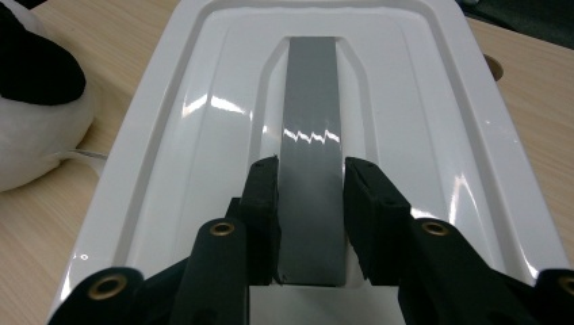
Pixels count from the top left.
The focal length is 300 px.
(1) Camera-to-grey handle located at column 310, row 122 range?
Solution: 14.9 centimetres.
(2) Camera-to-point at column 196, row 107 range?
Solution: 18.8 centimetres.
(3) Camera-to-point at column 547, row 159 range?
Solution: 26.6 centimetres.
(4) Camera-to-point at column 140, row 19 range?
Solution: 38.8 centimetres.
